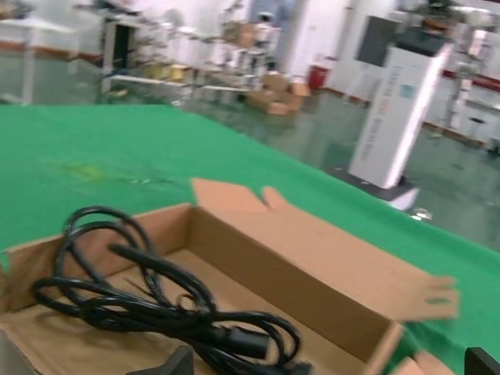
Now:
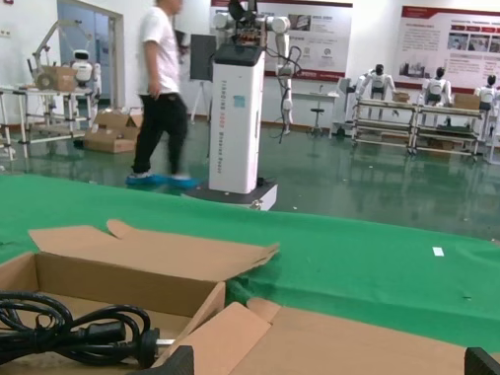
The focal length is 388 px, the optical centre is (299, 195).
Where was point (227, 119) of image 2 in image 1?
[389, 108]
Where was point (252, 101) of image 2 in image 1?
[421, 94]
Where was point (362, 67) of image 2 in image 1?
out of view
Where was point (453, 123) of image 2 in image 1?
out of view
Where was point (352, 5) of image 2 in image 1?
out of view
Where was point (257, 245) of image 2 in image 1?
[420, 268]
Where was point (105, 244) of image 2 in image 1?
[258, 214]
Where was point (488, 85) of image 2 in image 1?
out of view
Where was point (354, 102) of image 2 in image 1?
out of view
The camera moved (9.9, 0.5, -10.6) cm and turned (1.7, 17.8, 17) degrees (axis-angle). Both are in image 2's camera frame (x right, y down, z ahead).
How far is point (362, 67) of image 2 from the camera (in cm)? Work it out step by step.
Same point in image 1: out of view, so can't triangulate
Depth ~ 624.5 cm
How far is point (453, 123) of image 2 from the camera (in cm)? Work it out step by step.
Same point in image 1: out of view, so can't triangulate
Depth ~ 570.2 cm
